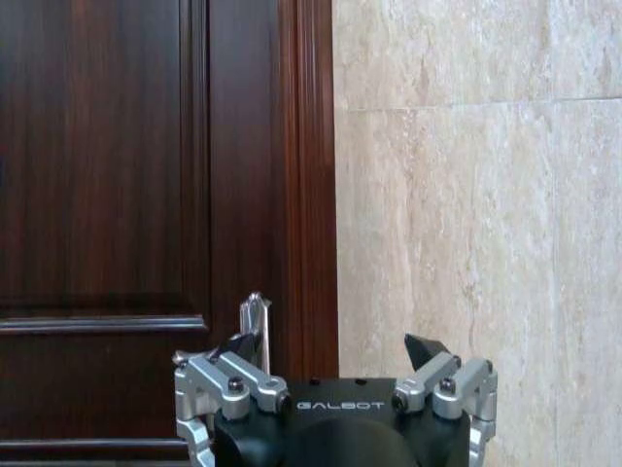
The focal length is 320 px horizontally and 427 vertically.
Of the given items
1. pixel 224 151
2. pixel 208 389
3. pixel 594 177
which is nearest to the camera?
pixel 208 389

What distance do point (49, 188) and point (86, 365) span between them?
0.20 metres

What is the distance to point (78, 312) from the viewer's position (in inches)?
17.55

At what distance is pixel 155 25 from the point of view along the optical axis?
441mm

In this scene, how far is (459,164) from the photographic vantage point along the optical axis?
0.32m

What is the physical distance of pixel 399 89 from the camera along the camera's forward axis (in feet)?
1.07

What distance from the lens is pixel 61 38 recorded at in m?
0.45

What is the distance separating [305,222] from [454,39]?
20.7cm

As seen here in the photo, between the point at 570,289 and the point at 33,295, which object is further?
the point at 33,295

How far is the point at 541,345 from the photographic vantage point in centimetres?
31.3

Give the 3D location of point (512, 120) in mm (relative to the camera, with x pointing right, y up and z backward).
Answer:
(199, 90, -317)

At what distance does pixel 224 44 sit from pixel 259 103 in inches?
3.11

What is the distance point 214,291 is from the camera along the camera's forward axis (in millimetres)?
431

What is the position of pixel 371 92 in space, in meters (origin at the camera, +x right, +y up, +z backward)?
(0.058, 0.114, -0.327)

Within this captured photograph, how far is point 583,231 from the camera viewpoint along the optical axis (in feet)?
1.02

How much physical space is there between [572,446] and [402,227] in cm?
23.1

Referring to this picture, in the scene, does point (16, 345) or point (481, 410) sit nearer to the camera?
point (481, 410)

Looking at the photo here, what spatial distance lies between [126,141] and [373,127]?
0.35 meters

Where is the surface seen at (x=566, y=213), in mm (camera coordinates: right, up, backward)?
(249, 19, -313)

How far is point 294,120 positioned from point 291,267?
0.363 feet

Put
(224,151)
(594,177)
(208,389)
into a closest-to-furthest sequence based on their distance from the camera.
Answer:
(208,389)
(594,177)
(224,151)

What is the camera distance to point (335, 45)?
33.1 cm

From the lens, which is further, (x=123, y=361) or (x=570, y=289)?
(x=123, y=361)
